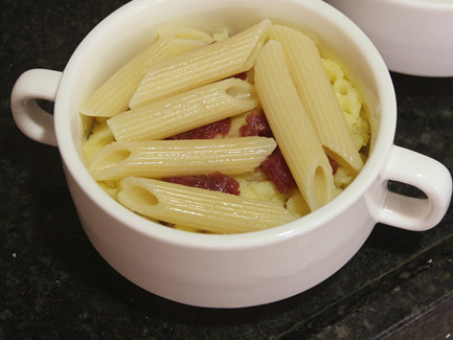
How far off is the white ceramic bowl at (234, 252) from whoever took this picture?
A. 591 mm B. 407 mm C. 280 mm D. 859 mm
B. 407 mm
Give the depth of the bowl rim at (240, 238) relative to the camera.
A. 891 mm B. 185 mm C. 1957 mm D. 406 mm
D. 406 mm
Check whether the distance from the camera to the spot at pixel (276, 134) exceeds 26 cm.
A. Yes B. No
A. Yes
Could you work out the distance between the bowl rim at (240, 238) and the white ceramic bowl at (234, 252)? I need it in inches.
0.2 in
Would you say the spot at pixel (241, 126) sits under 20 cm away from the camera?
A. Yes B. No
B. No
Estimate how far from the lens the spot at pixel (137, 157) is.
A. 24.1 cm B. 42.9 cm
B. 42.9 cm
